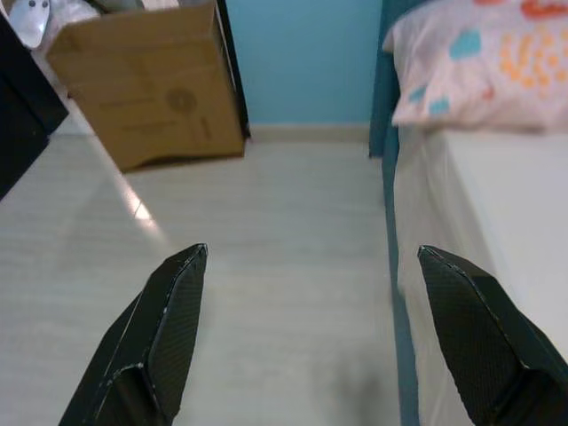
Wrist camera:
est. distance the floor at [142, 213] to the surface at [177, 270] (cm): 104.3
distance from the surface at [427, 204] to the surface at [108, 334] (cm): 54.9
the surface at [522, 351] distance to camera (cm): 6.8
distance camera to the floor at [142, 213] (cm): 105.6
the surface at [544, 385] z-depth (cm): 6.5
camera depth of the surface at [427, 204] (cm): 55.8
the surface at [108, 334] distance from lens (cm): 7.3
